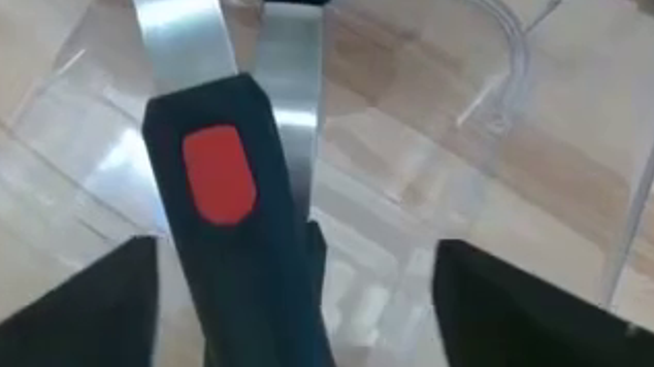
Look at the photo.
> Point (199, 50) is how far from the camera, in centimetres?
12.9
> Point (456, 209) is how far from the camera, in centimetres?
22.9
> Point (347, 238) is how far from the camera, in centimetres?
22.1
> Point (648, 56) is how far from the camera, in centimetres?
25.3
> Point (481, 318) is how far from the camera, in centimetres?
9.1
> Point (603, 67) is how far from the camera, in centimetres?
25.0
